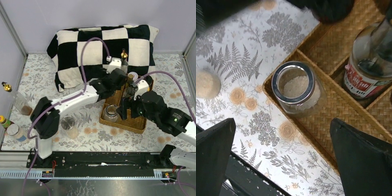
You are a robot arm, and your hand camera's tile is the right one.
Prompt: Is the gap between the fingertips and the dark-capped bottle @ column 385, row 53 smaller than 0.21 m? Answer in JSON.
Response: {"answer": true}

